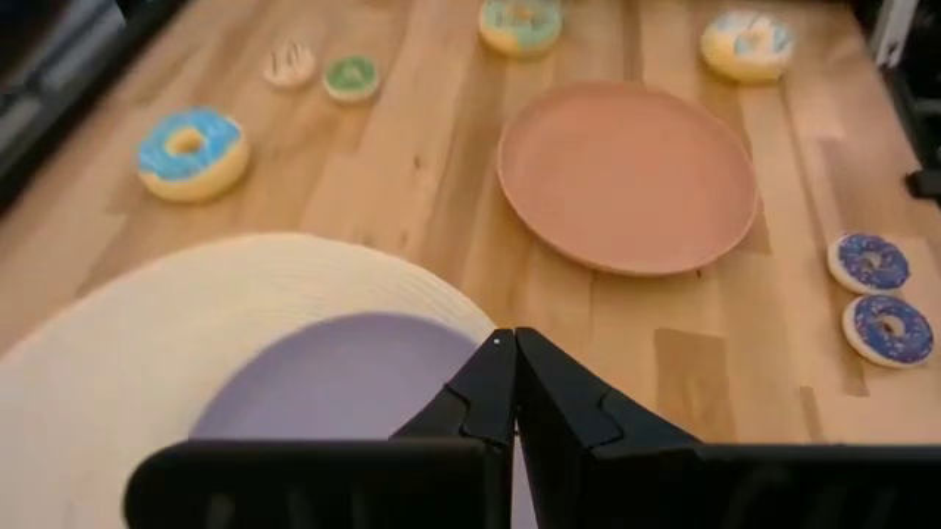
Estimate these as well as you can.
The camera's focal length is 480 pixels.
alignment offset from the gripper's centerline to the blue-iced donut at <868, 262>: right: 26.7 cm and down: 5.3 cm
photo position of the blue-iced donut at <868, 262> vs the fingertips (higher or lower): higher
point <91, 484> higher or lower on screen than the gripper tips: lower
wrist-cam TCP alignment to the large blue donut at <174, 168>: left: 23.2 cm and up: 0.7 cm
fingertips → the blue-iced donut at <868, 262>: 34.9 cm
